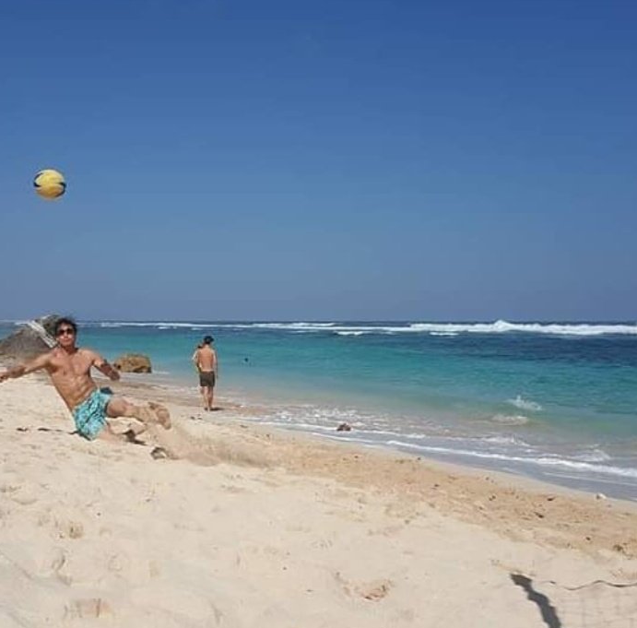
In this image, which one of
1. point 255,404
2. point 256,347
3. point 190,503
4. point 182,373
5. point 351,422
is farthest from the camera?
point 256,347

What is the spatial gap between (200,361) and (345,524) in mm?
10069

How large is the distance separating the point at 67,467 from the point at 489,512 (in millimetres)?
3790

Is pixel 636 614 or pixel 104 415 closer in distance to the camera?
pixel 636 614

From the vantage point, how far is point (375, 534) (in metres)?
5.65

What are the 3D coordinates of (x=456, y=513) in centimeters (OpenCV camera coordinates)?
(124, 178, 683)

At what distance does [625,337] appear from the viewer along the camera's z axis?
194 ft

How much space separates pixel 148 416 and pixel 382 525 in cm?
298

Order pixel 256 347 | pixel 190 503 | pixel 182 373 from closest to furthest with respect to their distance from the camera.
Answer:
pixel 190 503 → pixel 182 373 → pixel 256 347

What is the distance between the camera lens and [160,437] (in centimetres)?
745

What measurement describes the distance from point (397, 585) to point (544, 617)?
878 millimetres

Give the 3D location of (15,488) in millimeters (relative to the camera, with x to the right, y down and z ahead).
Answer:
(-1998, 1149, 5013)

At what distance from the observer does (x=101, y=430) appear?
7.73 meters

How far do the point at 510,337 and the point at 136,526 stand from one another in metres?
57.5

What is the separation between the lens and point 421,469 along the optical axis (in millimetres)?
9131

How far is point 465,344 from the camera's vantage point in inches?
1854

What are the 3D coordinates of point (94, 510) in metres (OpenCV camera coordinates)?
(-1.44, 1.27, 4.91)

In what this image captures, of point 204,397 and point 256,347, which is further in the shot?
point 256,347

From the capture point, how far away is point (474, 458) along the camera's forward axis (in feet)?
34.7

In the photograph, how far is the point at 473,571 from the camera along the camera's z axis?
16.8ft

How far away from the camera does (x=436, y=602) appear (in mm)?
4580

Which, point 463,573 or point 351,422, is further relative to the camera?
point 351,422

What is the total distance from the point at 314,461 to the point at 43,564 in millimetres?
5244
